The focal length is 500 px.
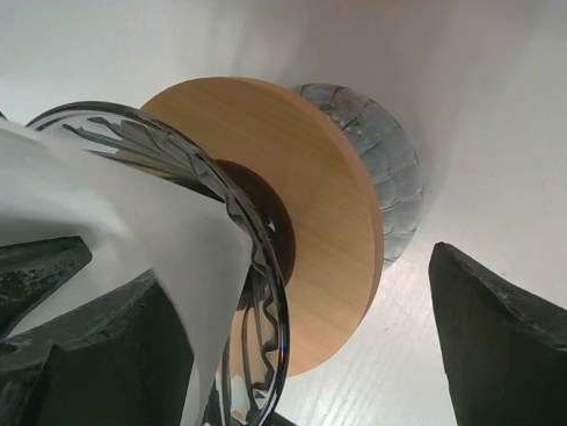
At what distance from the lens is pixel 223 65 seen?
0.980 ft

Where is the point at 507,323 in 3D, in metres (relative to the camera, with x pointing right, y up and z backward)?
(0.040, -0.020, -0.086)

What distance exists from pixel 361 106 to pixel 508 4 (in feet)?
0.274

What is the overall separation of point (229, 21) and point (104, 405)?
25.1 cm

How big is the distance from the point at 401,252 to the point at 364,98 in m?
0.087

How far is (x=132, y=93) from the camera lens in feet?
1.102

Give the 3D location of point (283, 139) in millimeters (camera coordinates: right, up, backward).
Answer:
(0, 25, -174)

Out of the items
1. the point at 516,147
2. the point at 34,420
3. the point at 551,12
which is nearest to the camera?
the point at 34,420

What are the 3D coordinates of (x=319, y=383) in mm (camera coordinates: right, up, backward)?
(24, -110, -326)

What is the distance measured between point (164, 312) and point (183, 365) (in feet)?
0.073

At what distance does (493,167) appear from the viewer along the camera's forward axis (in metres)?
0.242

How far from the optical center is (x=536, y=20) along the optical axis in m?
0.216

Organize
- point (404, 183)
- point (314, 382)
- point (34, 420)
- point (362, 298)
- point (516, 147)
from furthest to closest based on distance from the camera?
point (314, 382) → point (404, 183) → point (516, 147) → point (362, 298) → point (34, 420)

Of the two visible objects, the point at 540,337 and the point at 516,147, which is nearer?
the point at 540,337

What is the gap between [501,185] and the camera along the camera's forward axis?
24.2cm

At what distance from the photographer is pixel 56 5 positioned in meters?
0.347

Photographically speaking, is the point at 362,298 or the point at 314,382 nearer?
the point at 362,298

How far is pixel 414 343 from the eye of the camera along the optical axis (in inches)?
11.31

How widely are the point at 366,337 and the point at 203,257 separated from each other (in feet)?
0.644

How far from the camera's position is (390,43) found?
250 millimetres

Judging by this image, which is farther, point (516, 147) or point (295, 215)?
point (516, 147)

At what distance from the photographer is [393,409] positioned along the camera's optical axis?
1.002 feet

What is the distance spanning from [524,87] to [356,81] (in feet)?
0.277
